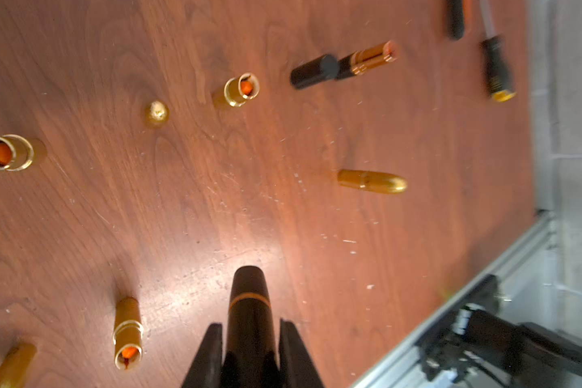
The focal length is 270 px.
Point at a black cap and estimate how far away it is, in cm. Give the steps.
Position in the image: (320, 71)
Edge pixels: (291, 83), (338, 62)
Span in the image = √((338 − 291)² + (83 − 62)²) = 51 px
Real span ≈ 4.7 cm
Distance = focal length × real span ÷ span in the image = 270 × 4.7 ÷ 51 = 24.9 cm
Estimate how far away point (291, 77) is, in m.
0.270
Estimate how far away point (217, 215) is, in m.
0.252
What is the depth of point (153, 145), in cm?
22.4
